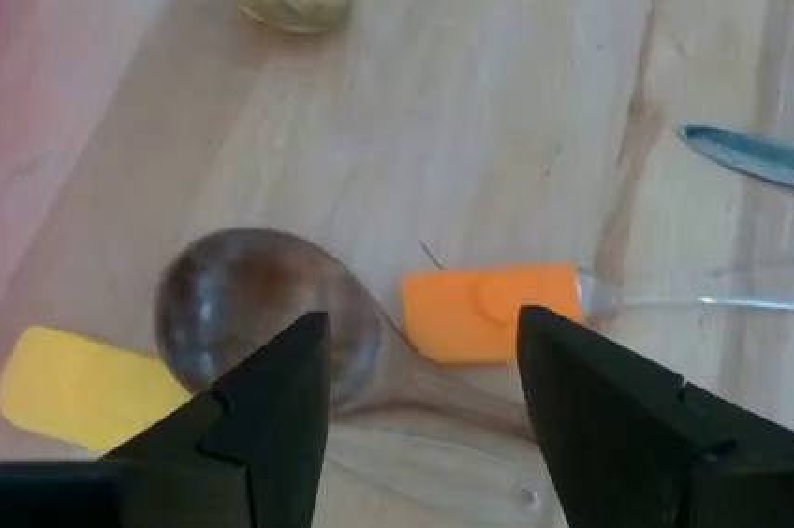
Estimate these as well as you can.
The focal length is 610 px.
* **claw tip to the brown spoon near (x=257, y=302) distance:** 3.4 inches
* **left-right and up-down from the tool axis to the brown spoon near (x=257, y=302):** left: 1.7 inches / down: 1.2 inches
